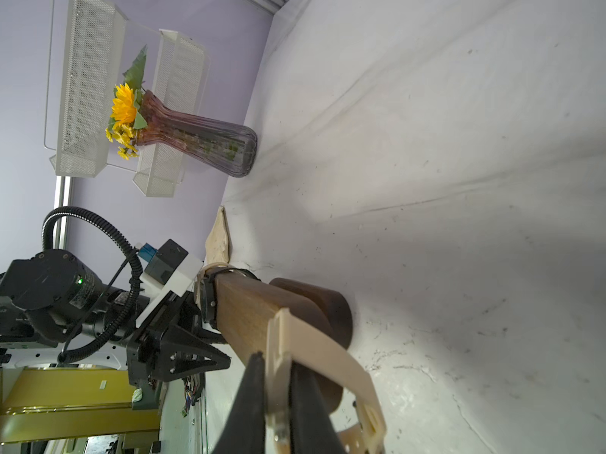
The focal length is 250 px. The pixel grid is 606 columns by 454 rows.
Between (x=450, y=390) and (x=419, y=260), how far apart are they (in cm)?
6.2

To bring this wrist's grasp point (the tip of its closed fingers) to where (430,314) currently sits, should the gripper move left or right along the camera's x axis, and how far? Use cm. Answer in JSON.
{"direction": "right", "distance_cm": 8.0}

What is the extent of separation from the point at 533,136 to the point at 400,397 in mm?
143

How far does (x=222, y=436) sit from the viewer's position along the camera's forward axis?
60mm

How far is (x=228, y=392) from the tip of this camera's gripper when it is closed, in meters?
0.359

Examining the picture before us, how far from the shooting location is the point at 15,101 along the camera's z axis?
48.7 cm

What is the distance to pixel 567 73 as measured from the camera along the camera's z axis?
0.399 feet

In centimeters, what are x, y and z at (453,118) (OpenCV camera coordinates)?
(8.8, -6.0, 16.2)

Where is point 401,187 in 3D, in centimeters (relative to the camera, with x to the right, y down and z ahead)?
(6.6, -2.6, 18.4)

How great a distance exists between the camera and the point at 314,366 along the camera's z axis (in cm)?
8.5

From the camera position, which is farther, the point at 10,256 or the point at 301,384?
the point at 10,256

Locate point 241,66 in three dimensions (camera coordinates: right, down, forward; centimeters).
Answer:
(-16.1, -39.0, 64.1)

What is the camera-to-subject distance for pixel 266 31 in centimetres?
63.1

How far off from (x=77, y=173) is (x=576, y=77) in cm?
70.5

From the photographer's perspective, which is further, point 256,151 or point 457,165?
point 256,151

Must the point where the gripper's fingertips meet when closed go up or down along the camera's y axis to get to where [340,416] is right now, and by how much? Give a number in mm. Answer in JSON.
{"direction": "down", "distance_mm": 79}

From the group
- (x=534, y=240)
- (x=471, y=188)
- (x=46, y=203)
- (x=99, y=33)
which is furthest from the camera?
(x=46, y=203)

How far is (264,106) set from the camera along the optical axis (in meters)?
0.526

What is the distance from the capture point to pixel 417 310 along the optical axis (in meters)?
0.159

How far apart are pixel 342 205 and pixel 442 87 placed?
0.105 m

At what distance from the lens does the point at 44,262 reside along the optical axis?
0.216 meters

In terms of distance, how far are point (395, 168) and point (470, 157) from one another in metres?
0.049

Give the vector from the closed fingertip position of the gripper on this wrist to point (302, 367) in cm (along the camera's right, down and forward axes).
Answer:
(1.0, -0.5, -1.0)

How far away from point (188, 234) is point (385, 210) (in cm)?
73.0

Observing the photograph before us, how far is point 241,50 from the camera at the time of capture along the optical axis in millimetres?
627

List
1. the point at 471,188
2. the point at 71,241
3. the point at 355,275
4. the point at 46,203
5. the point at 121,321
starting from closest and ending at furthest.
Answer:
the point at 471,188 → the point at 355,275 → the point at 121,321 → the point at 46,203 → the point at 71,241

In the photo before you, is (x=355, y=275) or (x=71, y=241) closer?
(x=355, y=275)
